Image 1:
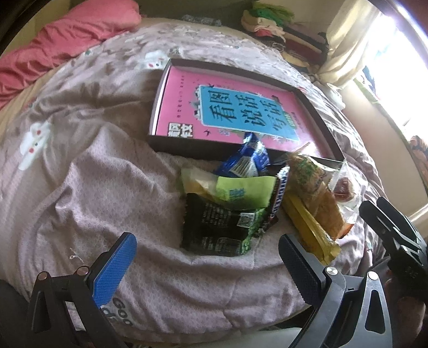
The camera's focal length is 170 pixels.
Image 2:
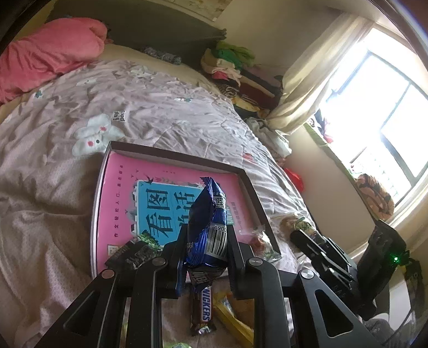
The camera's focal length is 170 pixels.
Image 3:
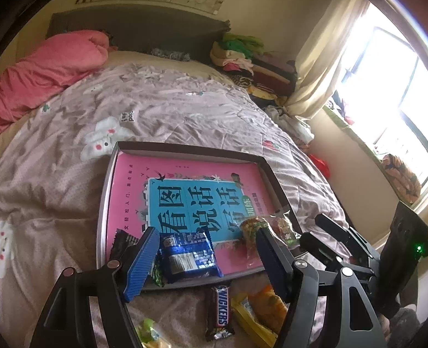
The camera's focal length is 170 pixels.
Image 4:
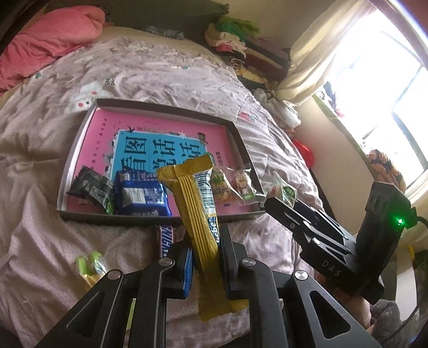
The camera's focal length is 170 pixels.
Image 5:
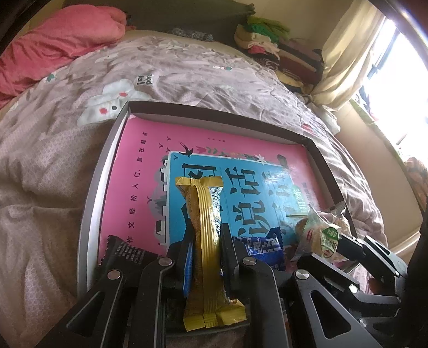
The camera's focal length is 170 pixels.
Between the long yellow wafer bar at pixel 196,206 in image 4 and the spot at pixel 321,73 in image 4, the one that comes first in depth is the long yellow wafer bar at pixel 196,206 in image 4.
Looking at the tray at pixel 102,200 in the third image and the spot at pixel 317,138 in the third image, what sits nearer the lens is the tray at pixel 102,200 in the third image.
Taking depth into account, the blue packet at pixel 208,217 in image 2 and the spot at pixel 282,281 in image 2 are five centimetres apart.
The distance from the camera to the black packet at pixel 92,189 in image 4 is sixteen centimetres.
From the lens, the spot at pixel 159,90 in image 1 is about twenty centimetres away.
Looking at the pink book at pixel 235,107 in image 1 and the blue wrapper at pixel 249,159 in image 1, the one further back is the pink book.
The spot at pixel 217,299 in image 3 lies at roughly fifteen centimetres from the camera.
